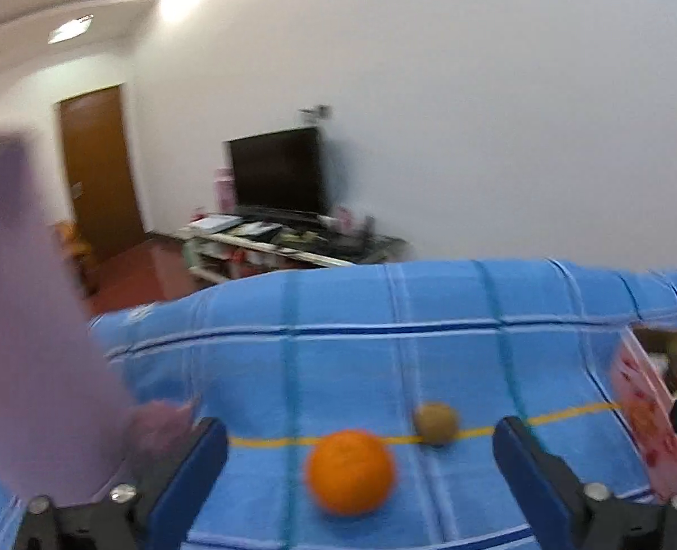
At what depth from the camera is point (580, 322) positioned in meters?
0.235

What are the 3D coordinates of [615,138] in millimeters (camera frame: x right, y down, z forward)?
(922, -519, 825)

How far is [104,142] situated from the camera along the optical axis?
316.3cm

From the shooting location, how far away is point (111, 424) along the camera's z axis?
171mm

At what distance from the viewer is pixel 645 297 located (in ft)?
0.781

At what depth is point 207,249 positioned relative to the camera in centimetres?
218.3

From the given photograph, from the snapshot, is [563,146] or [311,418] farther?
[563,146]

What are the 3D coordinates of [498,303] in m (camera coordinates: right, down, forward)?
(0.126, 0.020, 0.249)

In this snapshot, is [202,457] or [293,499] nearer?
[202,457]

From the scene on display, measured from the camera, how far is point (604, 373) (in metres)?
0.215

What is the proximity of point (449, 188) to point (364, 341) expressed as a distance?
1.263 meters

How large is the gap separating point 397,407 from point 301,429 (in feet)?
0.215

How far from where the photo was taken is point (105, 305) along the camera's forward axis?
2367mm

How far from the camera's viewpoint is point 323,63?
1.508 m

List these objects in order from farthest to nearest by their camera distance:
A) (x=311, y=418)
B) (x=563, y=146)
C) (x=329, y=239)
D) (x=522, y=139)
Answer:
(x=329, y=239) → (x=522, y=139) → (x=563, y=146) → (x=311, y=418)

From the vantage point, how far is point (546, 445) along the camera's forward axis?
16.9cm

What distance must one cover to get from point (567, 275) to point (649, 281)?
12.2 centimetres

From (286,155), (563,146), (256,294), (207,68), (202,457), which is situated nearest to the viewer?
(202,457)

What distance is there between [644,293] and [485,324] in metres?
0.194

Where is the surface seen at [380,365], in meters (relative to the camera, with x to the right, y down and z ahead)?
(0.028, 0.062, 0.228)

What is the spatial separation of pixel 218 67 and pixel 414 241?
6.176 feet

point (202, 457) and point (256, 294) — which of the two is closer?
point (202, 457)

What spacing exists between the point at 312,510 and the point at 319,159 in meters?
1.583
